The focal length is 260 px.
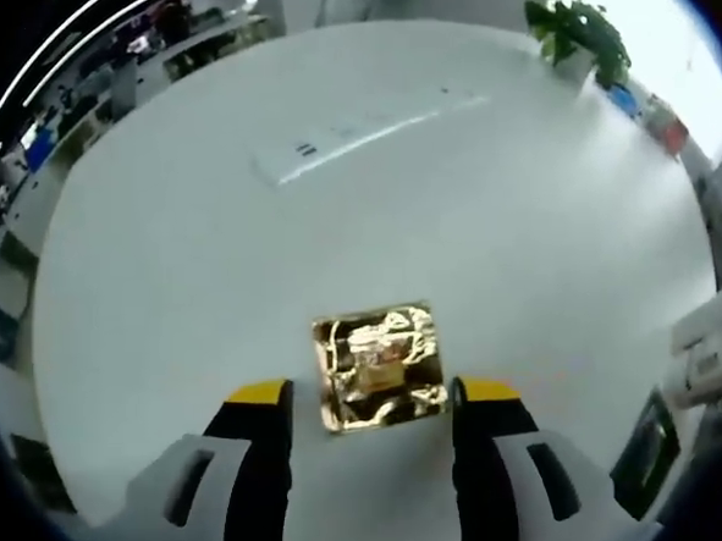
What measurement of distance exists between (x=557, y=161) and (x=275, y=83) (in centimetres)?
37.4

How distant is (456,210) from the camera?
0.170 metres

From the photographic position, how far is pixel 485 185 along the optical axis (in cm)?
18.1

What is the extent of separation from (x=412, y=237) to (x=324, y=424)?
0.396ft

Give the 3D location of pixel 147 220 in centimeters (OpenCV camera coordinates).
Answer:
(-20.3, -4.5, 18.1)

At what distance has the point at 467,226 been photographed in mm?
164

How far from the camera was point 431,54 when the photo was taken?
340mm

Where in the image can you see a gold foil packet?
(379,368)

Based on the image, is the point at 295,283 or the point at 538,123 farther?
the point at 538,123

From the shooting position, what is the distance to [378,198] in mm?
176

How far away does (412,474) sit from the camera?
100 millimetres

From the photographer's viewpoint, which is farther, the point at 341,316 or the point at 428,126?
the point at 428,126

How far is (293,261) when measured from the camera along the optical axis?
0.511 ft

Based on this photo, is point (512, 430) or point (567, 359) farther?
point (567, 359)

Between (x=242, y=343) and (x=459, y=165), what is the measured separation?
20.5 cm

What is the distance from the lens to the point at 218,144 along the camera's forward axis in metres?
0.221

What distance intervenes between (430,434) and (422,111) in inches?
10.95

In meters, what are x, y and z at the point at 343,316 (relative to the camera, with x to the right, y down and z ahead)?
(-0.009, 0.025, 0.140)
